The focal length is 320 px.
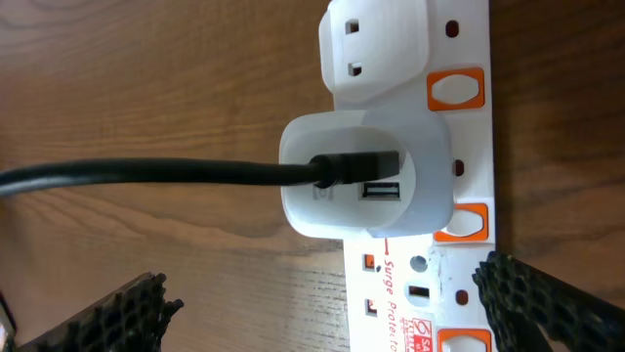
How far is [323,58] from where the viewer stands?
14.7cm

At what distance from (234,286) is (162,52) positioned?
0.186 meters

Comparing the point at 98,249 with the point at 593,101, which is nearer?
the point at 593,101

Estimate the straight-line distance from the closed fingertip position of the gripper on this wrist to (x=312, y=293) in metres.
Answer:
0.113

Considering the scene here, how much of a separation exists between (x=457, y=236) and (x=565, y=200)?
1.92 inches

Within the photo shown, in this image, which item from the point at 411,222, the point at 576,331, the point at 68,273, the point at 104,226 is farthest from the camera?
the point at 68,273

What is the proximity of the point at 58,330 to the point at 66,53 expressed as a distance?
34.1cm

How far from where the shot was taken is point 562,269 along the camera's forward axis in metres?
0.137

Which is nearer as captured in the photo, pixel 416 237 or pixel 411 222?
pixel 411 222

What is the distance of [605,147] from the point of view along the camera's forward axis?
126 mm

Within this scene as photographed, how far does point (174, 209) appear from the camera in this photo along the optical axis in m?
0.254

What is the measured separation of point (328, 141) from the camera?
12.0cm

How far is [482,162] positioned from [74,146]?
362 mm

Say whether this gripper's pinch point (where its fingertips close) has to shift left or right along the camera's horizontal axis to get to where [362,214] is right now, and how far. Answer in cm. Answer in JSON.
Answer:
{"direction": "right", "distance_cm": 1.9}

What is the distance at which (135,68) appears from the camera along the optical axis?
26.0cm

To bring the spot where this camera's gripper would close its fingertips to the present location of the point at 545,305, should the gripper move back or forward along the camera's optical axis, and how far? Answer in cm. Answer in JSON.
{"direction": "back", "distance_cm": 2.6}

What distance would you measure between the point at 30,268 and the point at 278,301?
1.259ft

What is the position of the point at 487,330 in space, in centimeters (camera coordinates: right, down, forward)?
(4.6, 4.0, 8.1)

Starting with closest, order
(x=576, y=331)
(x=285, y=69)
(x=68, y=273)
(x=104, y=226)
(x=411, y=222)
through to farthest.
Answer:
(x=576, y=331) → (x=411, y=222) → (x=285, y=69) → (x=104, y=226) → (x=68, y=273)

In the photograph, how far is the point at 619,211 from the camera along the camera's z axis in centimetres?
12.6

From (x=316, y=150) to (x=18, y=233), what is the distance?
481mm

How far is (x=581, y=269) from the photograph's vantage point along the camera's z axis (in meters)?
0.134

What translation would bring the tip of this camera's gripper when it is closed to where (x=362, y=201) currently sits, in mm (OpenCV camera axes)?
(19, -25, 20)

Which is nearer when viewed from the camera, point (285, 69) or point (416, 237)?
point (416, 237)

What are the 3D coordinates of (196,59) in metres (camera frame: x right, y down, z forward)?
(-0.081, -0.082, 0.226)

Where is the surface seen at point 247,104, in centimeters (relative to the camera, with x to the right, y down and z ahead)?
(-4.1, -4.6, 20.9)

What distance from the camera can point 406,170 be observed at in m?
0.105
